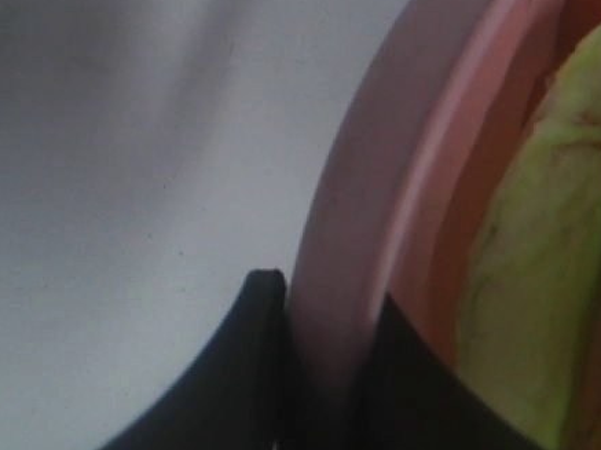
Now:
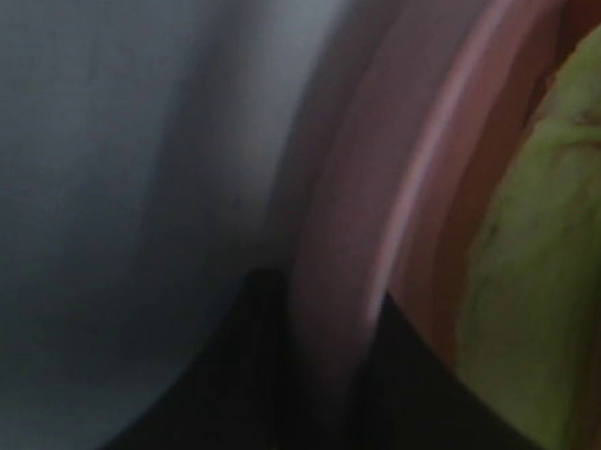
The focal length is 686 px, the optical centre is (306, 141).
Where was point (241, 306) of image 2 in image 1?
on the gripper
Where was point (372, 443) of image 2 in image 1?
on the gripper
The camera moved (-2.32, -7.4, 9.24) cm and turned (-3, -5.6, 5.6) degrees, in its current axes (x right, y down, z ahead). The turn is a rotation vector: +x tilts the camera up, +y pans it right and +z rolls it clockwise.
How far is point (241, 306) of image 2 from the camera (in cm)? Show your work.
In image 1: it moves with the camera, so can't triangulate
Depth ≈ 10.0 cm
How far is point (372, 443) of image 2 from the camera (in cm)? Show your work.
In image 1: it moves with the camera, so can't triangulate
Depth ≈ 7.6 cm
